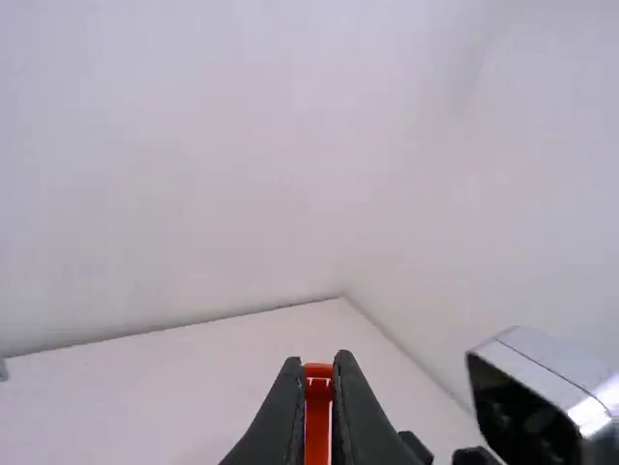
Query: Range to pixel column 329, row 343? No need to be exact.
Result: ~826 millimetres
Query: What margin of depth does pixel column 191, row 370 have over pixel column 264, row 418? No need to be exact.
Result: ~499 millimetres
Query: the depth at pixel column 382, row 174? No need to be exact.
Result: ~835 millimetres
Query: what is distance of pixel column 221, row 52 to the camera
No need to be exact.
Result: ~424 millimetres
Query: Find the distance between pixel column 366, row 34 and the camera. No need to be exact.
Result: ~563 millimetres
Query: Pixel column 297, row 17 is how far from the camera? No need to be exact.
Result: ~466 millimetres
